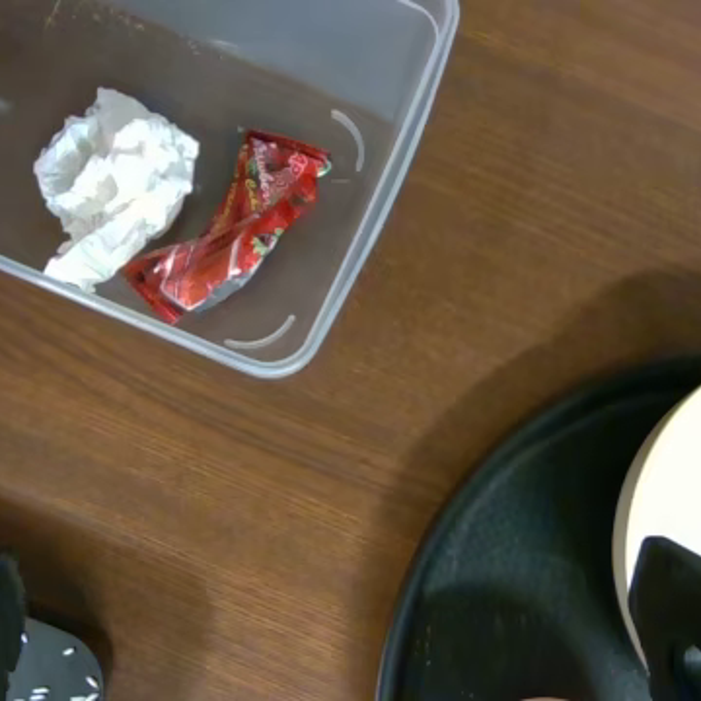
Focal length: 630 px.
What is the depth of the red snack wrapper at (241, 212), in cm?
31.5
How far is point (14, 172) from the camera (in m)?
0.34
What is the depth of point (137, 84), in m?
0.35
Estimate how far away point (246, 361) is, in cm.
32.5
